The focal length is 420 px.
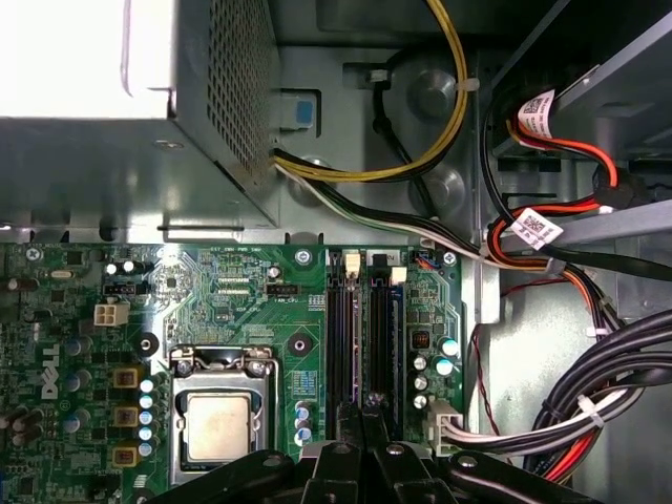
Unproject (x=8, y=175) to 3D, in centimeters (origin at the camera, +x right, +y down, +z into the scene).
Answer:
(-8.3, -2.1, 10.4)

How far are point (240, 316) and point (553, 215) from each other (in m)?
0.145

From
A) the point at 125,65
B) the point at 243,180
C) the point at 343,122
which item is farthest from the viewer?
the point at 343,122

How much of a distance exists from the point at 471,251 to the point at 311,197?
85 millimetres

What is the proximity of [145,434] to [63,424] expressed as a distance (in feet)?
0.139

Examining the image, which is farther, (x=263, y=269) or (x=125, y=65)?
(x=263, y=269)

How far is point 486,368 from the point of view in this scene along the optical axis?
217 millimetres

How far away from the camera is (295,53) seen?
22.2 centimetres

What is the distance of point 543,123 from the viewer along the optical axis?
0.151 meters

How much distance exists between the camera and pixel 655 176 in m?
0.218

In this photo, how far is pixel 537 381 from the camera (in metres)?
0.221

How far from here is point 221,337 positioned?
0.665 ft

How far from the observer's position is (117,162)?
0.299ft

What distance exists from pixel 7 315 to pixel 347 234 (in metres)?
0.172

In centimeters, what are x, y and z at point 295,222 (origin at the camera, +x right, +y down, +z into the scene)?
(-2.1, -1.8, 21.6)

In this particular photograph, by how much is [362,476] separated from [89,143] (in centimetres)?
9.5

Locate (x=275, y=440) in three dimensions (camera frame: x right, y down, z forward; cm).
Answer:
(-2.9, 8.8, 19.9)

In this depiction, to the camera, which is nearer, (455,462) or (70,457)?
(455,462)

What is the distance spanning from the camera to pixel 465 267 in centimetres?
21.3

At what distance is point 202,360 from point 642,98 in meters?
0.207

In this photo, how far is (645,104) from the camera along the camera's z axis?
147mm

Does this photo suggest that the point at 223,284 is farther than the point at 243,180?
Yes

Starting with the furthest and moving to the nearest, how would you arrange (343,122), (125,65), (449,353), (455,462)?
(343,122) → (449,353) → (455,462) → (125,65)
